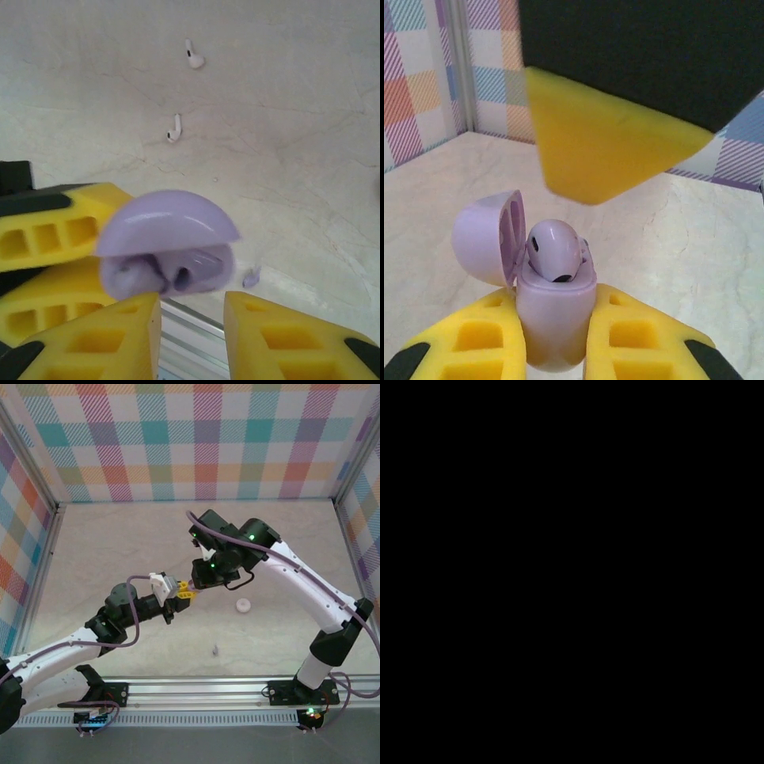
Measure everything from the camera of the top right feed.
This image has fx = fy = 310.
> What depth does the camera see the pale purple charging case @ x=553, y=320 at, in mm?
69mm.
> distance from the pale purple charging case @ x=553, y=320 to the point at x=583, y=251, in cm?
2.2cm.
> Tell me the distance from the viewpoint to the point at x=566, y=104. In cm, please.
5.4cm.
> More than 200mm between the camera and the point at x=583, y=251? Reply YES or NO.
NO.
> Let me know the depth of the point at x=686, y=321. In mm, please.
361mm.
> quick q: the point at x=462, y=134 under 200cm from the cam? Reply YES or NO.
YES.
